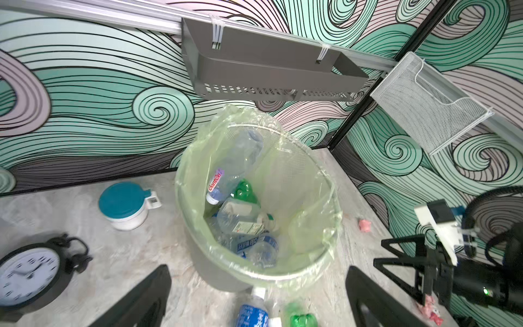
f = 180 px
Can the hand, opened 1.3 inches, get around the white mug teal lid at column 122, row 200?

nope

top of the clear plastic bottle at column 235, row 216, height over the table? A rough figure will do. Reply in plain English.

The top of the clear plastic bottle at column 235, row 216 is 6 inches above the table.

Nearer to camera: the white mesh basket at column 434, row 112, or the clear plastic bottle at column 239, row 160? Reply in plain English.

Between the white mesh basket at column 434, row 112 and the clear plastic bottle at column 239, row 160, the one closer to the camera is the clear plastic bottle.

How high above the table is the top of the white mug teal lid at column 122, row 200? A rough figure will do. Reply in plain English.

The top of the white mug teal lid at column 122, row 200 is 3 inches above the table.

